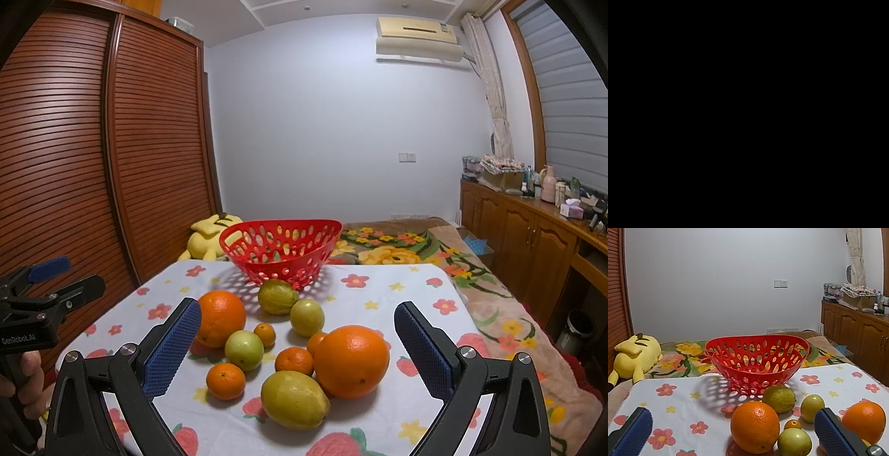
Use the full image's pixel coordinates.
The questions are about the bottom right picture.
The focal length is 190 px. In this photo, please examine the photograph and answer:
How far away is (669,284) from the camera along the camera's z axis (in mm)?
2058

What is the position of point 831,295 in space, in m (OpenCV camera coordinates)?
(1.056, -0.597, 2.242)

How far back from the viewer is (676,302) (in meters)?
2.145

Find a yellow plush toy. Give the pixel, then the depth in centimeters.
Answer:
(635, 356), 92.6 centimeters

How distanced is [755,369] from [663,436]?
0.325 meters

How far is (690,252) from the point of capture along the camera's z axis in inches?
78.04

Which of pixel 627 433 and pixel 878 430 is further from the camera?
pixel 878 430

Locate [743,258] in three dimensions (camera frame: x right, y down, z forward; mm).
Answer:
(-41, -980, 2113)

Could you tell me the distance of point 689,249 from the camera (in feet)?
6.449

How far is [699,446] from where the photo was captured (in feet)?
0.944

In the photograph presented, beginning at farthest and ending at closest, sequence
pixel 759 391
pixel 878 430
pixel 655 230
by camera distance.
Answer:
pixel 655 230 > pixel 759 391 > pixel 878 430

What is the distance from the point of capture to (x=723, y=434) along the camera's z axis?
1.050ft

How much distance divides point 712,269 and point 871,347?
1879 millimetres

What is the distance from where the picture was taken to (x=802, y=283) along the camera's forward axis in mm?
2335

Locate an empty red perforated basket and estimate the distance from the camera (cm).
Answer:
(756, 361), 56.5 cm

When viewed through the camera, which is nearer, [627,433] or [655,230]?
[627,433]

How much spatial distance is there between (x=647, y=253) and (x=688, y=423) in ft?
7.267

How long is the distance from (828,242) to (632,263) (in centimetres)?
248.6

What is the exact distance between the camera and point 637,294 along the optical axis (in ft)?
6.583
